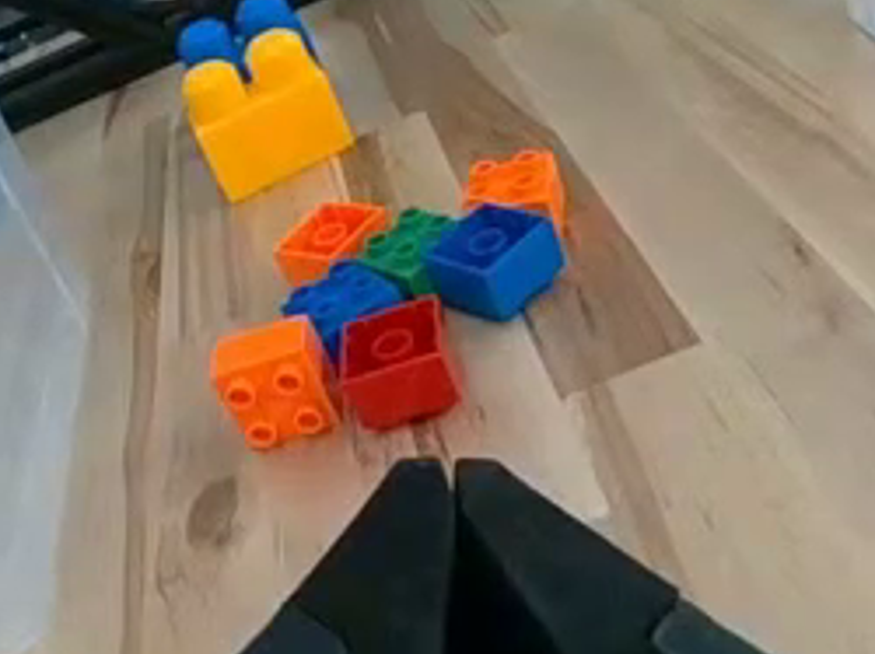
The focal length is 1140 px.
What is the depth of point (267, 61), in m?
0.496
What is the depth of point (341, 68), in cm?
60.6
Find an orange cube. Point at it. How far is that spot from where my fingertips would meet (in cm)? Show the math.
Where the fingertips would meet: at (458, 507), depth ≈ 10.9 cm
Orange cube: at (267, 372), depth ≈ 34.7 cm
Forward = object depth − fingertip depth = 34.7 − 10.9 = 23.8 cm
Right of the fingertips ≈ -3.5 cm
Down from the fingertips ≈ -0.1 cm
Straight-line distance = √(forward² + right² + down²) = √(23.8² + (-3.5)² + (-0.1)²) = 24.1 cm
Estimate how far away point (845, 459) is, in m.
0.272
